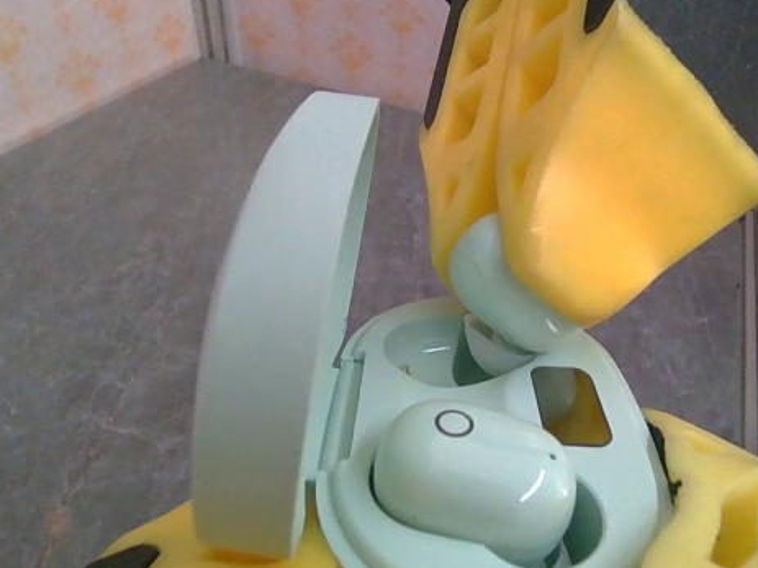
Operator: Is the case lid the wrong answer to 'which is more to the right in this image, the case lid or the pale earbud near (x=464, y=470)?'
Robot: yes
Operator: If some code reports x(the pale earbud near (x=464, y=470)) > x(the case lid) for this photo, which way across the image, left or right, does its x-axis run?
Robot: right
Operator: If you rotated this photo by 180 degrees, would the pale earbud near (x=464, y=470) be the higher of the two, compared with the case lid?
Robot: yes
